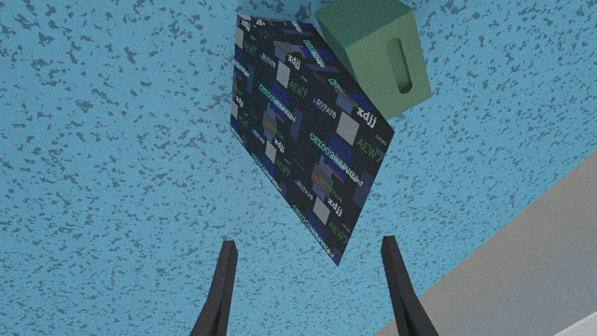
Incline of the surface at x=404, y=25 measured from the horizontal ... 0°
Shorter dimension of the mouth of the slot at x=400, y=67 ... 0.4 in
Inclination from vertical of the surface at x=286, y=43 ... 0°
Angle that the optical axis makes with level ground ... 48°
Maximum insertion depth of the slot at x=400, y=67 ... 0.2 in
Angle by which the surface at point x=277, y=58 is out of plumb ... 21°
